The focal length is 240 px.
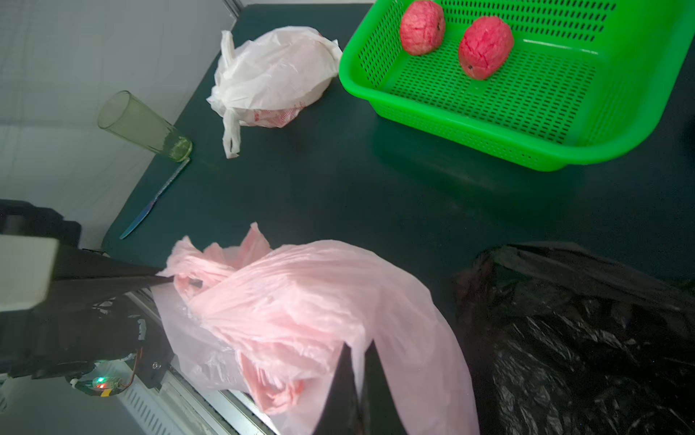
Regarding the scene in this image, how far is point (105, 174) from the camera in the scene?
57.2 cm

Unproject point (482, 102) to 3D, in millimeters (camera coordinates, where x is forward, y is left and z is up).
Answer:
(395, -213, 168)

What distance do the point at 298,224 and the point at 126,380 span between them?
1.247 feet

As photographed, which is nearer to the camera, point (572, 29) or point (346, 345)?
point (346, 345)

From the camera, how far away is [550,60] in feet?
1.254

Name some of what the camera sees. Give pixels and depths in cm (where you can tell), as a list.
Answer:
- bag (300,313)
- knife (154,199): 56.4 cm

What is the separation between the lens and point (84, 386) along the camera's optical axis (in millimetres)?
400

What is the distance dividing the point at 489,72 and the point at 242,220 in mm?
480

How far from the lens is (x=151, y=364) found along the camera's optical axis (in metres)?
0.407

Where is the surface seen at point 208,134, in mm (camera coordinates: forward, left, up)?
(591, 346, 180)

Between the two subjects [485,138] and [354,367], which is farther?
[485,138]

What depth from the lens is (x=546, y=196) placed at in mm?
325

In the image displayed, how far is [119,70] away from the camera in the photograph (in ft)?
1.802

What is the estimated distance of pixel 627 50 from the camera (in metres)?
0.328

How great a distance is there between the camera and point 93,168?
1.815 ft

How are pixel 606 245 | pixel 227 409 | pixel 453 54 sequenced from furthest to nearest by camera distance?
pixel 453 54, pixel 227 409, pixel 606 245

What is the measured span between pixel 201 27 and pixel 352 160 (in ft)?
1.953

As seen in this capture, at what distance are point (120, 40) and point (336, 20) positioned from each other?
0.482 meters
